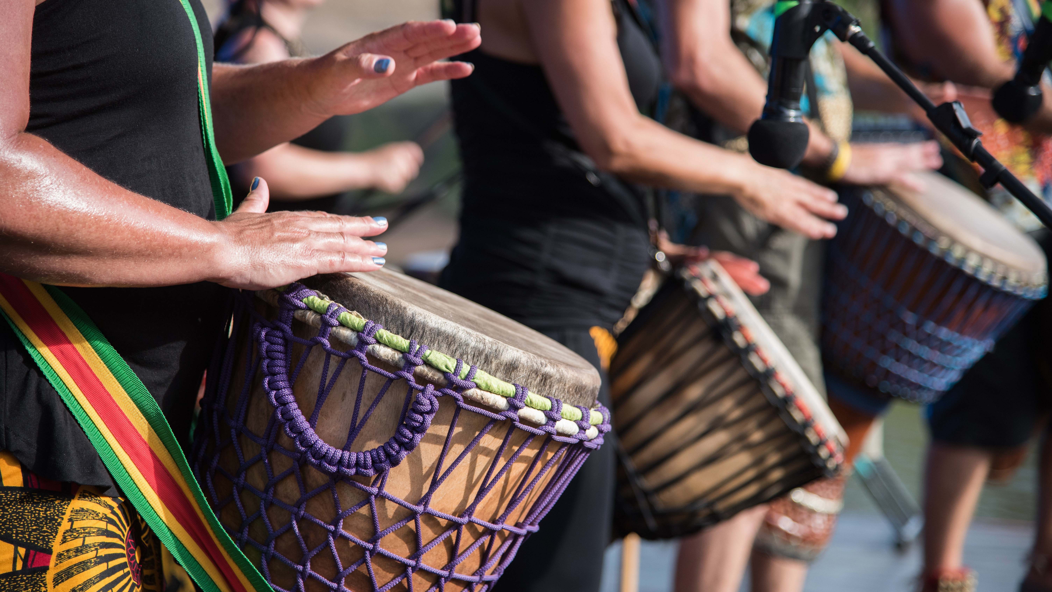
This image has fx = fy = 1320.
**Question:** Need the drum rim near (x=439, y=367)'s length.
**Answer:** about 0.31 metres

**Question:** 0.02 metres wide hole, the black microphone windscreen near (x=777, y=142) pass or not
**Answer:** no

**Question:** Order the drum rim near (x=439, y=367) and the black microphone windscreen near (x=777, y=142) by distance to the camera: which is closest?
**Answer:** the drum rim

